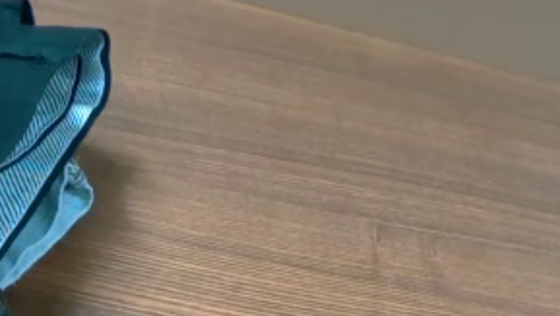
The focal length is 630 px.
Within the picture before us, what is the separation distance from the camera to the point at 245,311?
316 mm

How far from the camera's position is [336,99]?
49.9 cm

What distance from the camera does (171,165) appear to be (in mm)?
391

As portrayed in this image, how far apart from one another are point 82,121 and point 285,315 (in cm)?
13.9

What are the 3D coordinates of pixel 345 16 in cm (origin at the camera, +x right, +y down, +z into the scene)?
(6.5, -14.0, 60.9)

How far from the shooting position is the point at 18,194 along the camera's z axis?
0.256 meters

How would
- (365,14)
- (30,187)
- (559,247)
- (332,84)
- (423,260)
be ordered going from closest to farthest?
1. (30,187)
2. (423,260)
3. (559,247)
4. (332,84)
5. (365,14)

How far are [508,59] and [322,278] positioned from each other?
38.6 cm

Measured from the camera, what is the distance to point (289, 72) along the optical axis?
1.695 ft

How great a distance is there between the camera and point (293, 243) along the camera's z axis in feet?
1.182

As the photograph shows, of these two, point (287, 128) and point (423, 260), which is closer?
point (423, 260)

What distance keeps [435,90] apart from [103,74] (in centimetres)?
31.6

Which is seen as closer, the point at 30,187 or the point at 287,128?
the point at 30,187

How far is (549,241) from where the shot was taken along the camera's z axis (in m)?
0.416

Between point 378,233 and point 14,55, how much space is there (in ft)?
0.733

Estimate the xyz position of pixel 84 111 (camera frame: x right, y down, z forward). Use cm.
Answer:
(-9.8, -2.4, 32.2)

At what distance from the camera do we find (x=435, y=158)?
465 millimetres

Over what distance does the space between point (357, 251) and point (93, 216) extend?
0.480ft

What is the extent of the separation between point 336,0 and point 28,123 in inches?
15.66

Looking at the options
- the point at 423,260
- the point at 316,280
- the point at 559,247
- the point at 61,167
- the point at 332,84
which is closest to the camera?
the point at 61,167

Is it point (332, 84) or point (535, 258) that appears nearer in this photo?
point (535, 258)

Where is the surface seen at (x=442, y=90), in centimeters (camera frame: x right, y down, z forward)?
(14.7, -6.1, 55.6)

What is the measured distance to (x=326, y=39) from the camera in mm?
586
